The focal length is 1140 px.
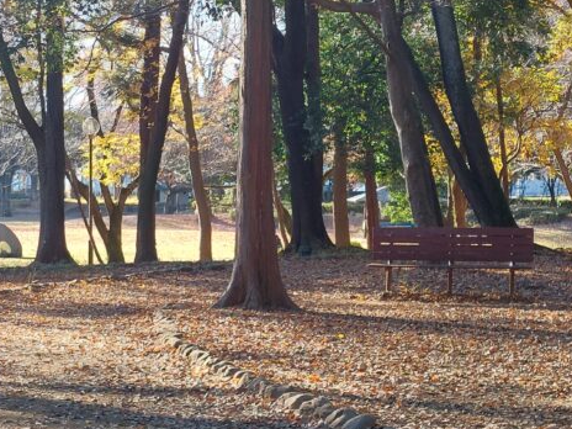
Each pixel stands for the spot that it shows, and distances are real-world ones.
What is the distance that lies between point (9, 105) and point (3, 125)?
7.13 ft

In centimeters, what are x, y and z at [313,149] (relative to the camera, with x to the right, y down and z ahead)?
(57, -132, 2329)

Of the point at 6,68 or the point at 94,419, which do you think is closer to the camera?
the point at 94,419

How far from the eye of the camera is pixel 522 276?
16.0 metres

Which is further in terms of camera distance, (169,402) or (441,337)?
(441,337)

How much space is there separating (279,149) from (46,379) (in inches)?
731

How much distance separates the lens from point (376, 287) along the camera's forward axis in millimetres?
15276

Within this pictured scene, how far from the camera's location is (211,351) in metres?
9.66

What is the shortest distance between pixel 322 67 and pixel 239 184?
46.7 ft

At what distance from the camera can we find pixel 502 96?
1118 inches

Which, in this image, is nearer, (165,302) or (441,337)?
(441,337)

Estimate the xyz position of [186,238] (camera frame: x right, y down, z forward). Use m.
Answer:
(-4.34, 1.04, 50.18)

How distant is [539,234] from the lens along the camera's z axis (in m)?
43.2

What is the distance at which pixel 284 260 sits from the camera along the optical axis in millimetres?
20932

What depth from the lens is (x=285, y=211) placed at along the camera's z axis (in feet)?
113

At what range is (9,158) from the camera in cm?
4137

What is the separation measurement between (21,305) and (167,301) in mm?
1778

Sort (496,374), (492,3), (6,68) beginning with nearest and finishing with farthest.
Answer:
1. (496,374)
2. (492,3)
3. (6,68)

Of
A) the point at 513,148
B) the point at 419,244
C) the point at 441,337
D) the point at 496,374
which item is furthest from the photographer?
the point at 513,148

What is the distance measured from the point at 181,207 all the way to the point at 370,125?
4920 centimetres

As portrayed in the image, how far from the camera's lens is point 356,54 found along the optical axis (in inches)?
994

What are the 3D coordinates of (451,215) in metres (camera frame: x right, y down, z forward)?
(4.46, 0.01, 30.69)

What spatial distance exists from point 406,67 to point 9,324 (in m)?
8.68
